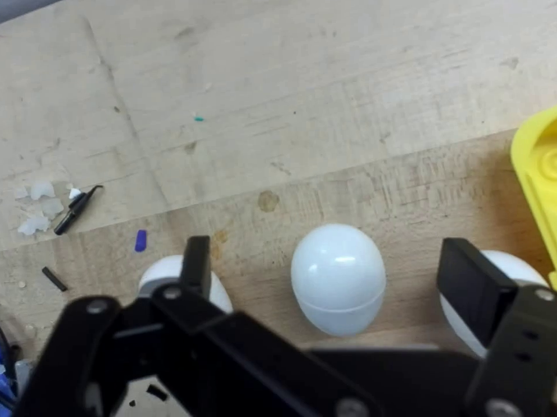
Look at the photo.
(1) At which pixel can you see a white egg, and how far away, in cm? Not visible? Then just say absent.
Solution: (338, 279), 18.7 centimeters
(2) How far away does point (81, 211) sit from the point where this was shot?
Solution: 25.7 centimeters
